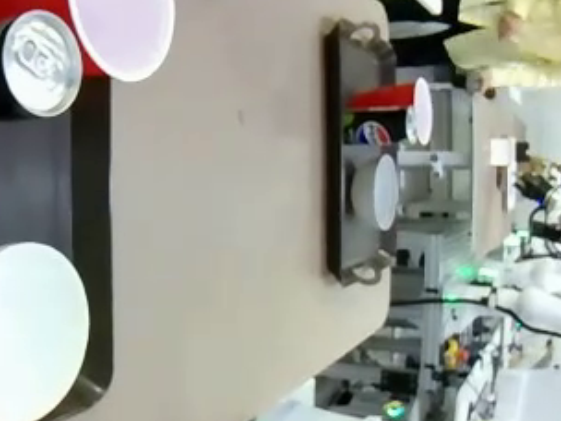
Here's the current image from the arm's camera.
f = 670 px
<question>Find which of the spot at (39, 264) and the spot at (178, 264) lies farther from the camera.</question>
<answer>The spot at (178, 264).</answer>
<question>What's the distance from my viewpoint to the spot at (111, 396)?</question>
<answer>0.581m.</answer>
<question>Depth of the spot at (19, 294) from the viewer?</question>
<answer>0.388m.</answer>
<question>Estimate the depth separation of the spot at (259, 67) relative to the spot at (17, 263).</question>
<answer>0.429m.</answer>
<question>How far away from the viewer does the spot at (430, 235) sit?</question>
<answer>3.078m.</answer>
